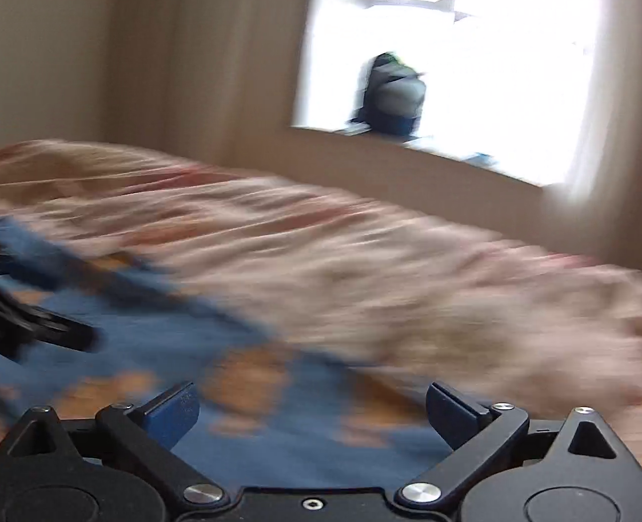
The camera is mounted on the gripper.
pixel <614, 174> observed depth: 110.1 centimetres
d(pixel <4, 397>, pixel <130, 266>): 18.8 centimetres
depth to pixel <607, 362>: 25.9 centimetres
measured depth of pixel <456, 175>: 151.9 centimetres
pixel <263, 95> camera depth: 177.1 centimetres
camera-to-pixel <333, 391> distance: 23.0 centimetres
